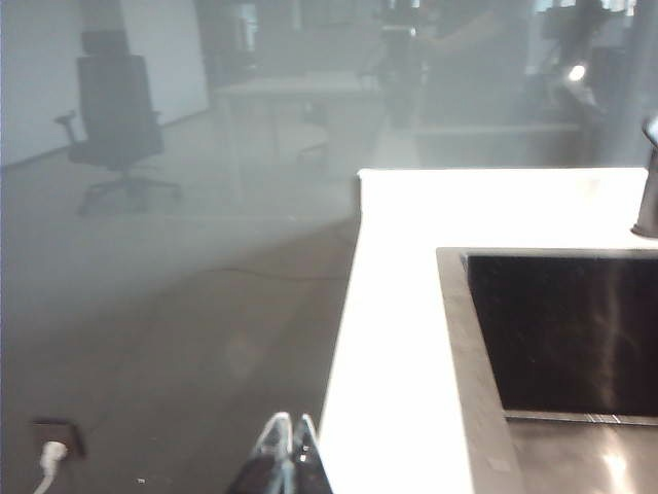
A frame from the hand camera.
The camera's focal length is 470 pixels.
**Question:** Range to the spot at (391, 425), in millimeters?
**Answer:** The camera is 275 millimeters from the spot at (391, 425).

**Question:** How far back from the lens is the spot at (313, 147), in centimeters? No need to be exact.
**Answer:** 62 centimeters, roughly.

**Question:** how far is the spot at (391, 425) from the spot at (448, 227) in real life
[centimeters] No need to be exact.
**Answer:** Best guess: 35 centimeters.

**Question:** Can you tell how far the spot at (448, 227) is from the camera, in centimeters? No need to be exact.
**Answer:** It's roughly 58 centimeters from the lens.

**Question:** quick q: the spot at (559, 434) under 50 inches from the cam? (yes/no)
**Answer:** yes

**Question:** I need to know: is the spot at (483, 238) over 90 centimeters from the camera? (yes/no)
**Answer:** no

